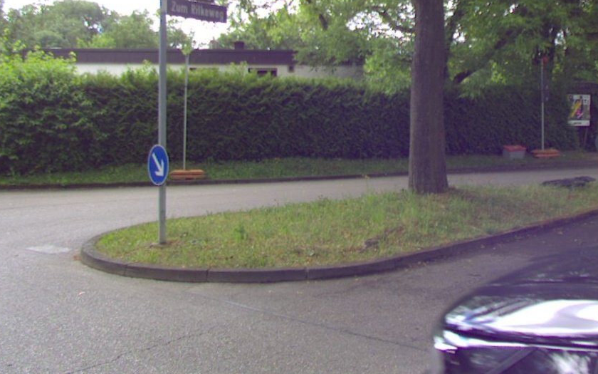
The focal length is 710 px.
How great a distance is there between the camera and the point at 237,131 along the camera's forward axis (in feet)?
62.7

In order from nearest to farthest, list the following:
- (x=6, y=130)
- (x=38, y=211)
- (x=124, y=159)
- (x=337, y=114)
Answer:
(x=38, y=211)
(x=6, y=130)
(x=124, y=159)
(x=337, y=114)

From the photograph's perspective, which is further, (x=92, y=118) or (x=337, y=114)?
(x=337, y=114)

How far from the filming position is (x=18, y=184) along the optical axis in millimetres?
17153

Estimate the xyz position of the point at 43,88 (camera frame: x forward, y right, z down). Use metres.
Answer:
(17.47, -6.18, -2.34)

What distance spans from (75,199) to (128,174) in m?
3.71

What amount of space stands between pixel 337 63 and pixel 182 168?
8.13m

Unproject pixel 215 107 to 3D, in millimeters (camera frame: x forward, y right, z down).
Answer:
(18656, -2189, -2045)

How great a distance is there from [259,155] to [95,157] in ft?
13.9

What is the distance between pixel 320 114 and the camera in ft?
65.0

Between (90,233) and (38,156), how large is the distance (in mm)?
8694

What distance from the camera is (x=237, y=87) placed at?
62.3 ft

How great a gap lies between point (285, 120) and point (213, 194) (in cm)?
496

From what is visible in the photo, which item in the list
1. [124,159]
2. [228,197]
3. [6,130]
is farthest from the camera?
[124,159]

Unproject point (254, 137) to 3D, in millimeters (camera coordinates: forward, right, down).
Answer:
(19365, -1195, -1307)

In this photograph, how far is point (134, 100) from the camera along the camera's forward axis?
18149mm

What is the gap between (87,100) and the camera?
17937mm

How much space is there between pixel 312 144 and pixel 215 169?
2.90 metres

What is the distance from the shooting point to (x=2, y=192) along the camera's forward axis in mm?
16934

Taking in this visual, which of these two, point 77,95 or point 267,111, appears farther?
point 267,111

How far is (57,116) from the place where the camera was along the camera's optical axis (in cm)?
1735

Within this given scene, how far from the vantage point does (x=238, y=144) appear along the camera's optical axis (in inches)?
753

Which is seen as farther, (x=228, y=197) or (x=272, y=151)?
(x=272, y=151)
